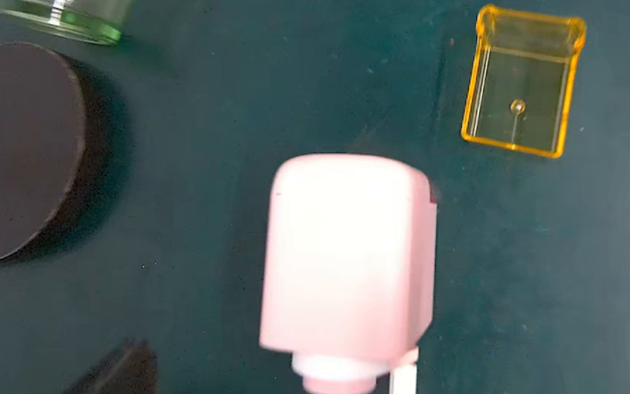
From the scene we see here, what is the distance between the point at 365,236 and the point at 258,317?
11.7cm

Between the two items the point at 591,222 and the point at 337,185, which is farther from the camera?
the point at 591,222

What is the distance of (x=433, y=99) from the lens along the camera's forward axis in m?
0.252

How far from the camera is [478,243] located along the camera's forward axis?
241 millimetres

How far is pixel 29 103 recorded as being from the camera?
32.2cm

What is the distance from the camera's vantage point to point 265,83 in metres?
0.288

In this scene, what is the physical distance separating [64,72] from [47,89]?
0.013 meters

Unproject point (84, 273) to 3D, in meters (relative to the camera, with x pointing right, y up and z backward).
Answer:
(-0.122, -0.035, -0.321)

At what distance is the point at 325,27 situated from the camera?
277 millimetres

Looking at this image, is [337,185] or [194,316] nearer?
[337,185]

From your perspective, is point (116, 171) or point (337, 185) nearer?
point (337, 185)

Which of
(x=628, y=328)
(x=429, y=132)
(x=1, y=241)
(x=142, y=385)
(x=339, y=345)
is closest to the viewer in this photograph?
(x=142, y=385)

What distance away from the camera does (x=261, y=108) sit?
0.945 feet

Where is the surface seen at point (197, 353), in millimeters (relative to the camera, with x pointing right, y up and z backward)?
(-56, -70, -292)

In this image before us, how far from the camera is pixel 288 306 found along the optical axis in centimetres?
19.1

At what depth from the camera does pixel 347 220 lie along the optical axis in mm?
183

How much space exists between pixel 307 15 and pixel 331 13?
0.57 inches

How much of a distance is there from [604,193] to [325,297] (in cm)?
13.6

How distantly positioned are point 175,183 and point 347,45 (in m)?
0.120

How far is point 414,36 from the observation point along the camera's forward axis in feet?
0.844

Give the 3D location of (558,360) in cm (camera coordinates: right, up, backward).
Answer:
(10.8, -6.7, -22.6)

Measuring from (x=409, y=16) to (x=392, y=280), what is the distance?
0.145m

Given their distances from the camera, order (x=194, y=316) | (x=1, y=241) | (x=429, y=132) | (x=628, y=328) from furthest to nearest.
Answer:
(x=1, y=241), (x=194, y=316), (x=429, y=132), (x=628, y=328)
